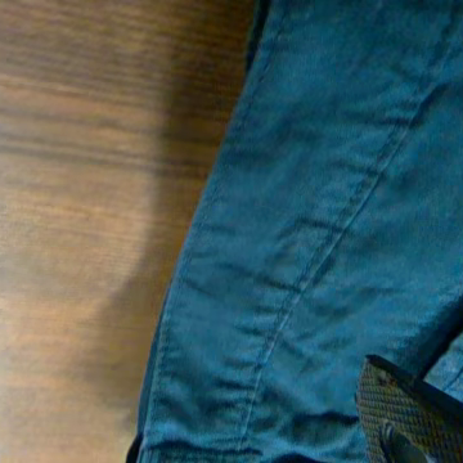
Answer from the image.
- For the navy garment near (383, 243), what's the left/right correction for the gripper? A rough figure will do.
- Roughly 0.06 m to the right.
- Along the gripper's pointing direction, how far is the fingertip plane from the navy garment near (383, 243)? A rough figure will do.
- 0.04 m or so.
